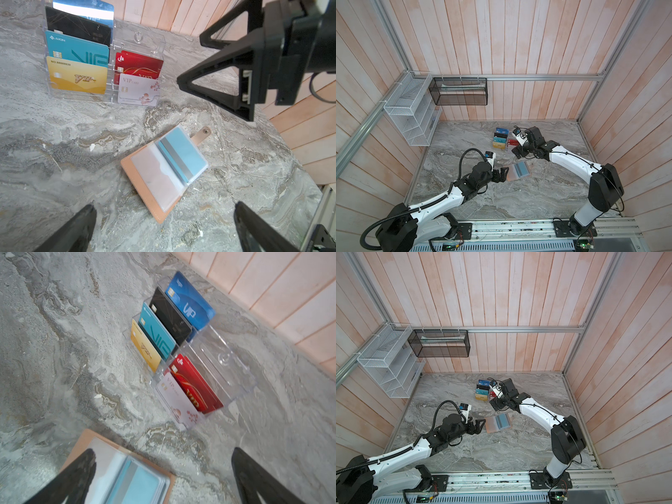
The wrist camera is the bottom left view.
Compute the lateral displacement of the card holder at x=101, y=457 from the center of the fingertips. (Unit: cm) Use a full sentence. The side-to-side move that centers the gripper on the card holder at x=101, y=457 is 8.8 centimeters left.
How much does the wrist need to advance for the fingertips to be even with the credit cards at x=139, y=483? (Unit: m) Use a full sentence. Measured along the approach axis, the fingertips are short of the credit cards at x=139, y=483 by 0.051 meters.
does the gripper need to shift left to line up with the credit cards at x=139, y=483 Yes.
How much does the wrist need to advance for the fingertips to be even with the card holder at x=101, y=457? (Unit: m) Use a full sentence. The gripper's remaining advance to be level with the card holder at x=101, y=457 is 0.074 meters.
